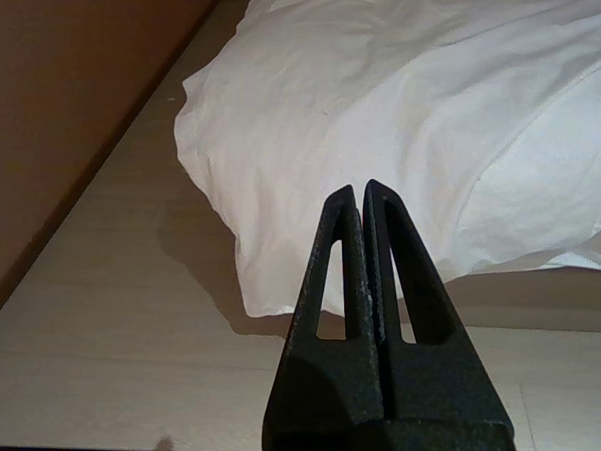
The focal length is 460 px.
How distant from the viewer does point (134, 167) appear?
150.0cm

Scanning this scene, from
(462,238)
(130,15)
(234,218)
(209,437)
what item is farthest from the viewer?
(130,15)

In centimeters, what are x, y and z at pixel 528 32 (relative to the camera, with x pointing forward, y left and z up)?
(62.8, -32.0, 27.0)

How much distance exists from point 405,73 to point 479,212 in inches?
8.24

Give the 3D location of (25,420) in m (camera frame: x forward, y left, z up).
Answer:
(0.953, 0.551, -0.391)

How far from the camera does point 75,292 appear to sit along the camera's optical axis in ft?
3.822

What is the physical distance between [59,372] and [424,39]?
98.0cm

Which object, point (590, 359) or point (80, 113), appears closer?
point (590, 359)

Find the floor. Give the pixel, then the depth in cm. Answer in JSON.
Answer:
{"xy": [78, 355], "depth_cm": 104.5}

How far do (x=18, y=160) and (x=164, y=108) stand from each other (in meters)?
0.641

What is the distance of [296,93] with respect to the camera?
2.161 feet

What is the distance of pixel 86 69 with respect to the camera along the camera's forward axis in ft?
4.749

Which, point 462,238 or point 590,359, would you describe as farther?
point 590,359

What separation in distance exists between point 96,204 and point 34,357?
0.493m

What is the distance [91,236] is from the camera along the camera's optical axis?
129.6cm

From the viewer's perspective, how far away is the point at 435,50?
2.024ft

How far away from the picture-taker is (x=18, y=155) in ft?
3.941

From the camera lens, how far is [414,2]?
0.735m
